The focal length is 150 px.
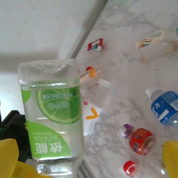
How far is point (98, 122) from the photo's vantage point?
0.482 meters

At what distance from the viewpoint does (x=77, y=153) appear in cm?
15.5

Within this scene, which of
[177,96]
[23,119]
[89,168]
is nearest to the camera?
[23,119]

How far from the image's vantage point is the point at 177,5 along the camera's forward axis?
1.408 feet

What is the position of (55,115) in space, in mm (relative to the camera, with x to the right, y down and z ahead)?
(-32, 25, 139)

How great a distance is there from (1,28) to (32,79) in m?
0.625

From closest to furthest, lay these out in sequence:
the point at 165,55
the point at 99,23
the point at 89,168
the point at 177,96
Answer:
the point at 177,96
the point at 165,55
the point at 89,168
the point at 99,23

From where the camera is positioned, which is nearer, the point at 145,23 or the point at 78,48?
the point at 145,23

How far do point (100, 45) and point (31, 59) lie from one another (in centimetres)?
35.1

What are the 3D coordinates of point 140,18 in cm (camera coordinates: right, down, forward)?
(18.2, -24.9, 52.2)

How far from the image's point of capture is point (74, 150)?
15.2cm

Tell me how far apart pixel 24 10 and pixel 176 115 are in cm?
69.3

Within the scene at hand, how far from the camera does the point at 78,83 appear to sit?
0.143 metres

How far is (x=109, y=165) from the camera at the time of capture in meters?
0.395

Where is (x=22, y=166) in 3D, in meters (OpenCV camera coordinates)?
(-0.076, 0.089, 0.168)

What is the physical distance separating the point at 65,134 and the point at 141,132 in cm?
22.8

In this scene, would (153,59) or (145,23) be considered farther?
(145,23)

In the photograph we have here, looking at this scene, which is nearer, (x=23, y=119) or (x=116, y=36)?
(x=23, y=119)

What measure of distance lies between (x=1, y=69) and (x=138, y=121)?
623mm

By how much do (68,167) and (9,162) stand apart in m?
0.085

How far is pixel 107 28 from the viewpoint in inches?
25.58

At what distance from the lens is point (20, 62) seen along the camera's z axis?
2.302 feet

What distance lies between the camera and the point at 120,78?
1.592 ft
